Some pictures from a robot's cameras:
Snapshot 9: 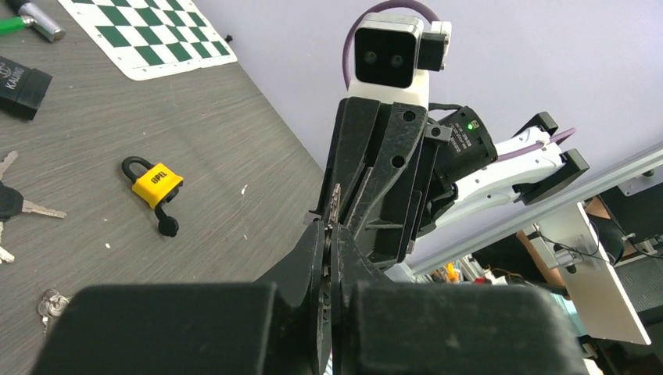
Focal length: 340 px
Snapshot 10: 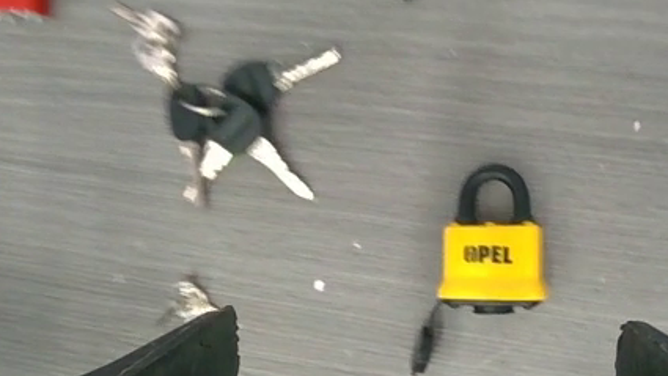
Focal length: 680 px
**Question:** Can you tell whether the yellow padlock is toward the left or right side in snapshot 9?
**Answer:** left

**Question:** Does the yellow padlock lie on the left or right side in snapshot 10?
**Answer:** right

